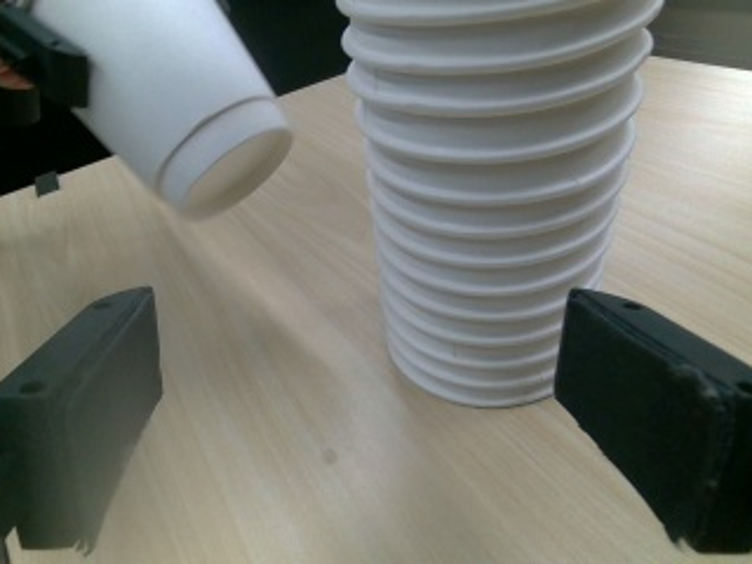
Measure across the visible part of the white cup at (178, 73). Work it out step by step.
Physical size ≈ 6.8 cm
Edges: (91, 129), (236, 37)
Size in pixels = sqrt((236 - 91)^2 + (129 - 37)^2) = 172 px
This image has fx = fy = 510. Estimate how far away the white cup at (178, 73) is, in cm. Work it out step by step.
Depth = focal length * physical size / size in pixels = 510 * 6.8 / 172 = 20.2 cm
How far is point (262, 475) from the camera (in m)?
0.20
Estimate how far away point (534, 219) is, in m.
0.15
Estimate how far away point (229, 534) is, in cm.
18.3
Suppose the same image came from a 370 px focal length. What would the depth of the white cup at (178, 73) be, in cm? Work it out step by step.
Depth = focal length * physical size / size in pixels = 370 * 6.8 / 172 = 14.6 cm
